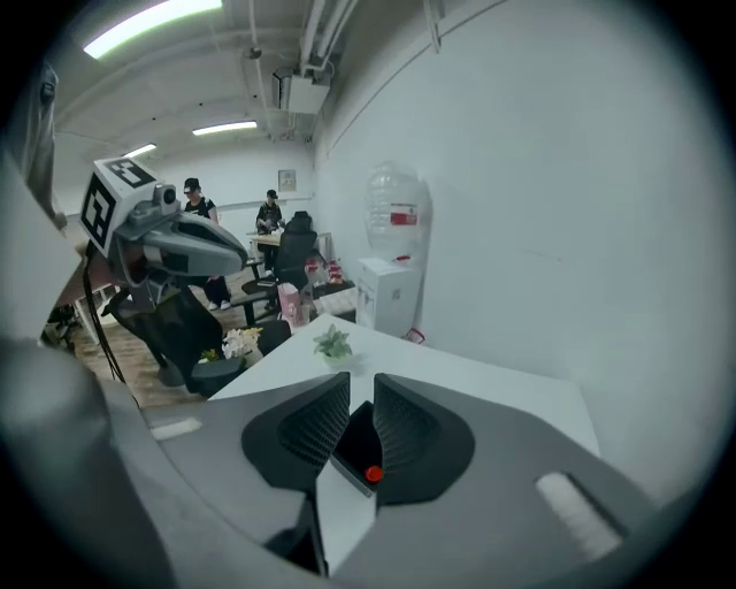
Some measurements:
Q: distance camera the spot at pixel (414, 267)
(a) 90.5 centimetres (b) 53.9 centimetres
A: a
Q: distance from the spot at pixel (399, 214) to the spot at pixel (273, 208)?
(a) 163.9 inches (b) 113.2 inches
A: b
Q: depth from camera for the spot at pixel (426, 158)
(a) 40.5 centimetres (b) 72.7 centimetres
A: b
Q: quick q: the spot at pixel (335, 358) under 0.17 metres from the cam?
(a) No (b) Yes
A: a
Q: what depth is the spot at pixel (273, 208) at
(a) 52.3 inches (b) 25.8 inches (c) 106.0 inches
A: c
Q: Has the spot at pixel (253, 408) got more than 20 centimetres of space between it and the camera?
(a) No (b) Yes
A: a
